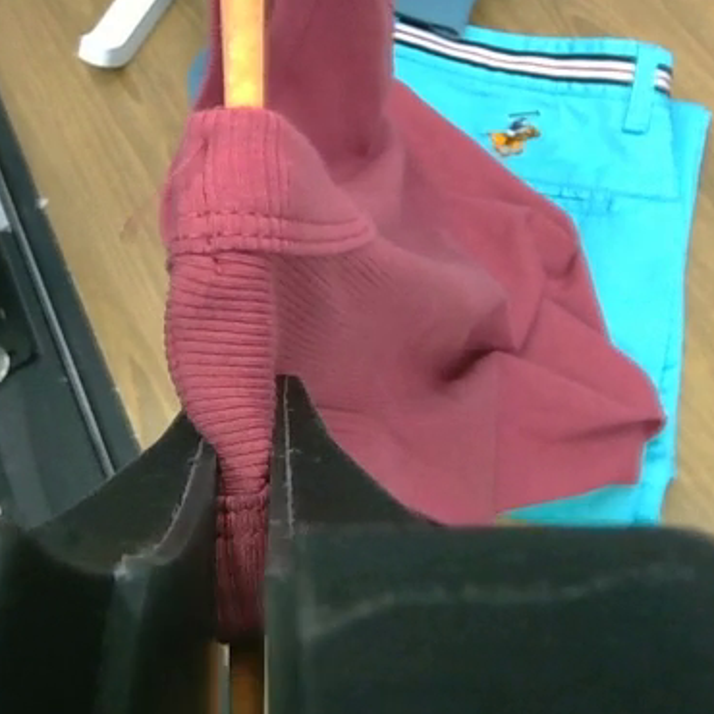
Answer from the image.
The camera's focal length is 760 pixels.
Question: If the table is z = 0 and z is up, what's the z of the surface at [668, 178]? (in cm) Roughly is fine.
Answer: 3 cm

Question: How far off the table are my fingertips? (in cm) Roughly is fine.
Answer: 32 cm

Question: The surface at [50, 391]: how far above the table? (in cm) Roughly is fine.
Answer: 0 cm

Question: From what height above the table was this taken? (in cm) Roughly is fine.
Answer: 46 cm

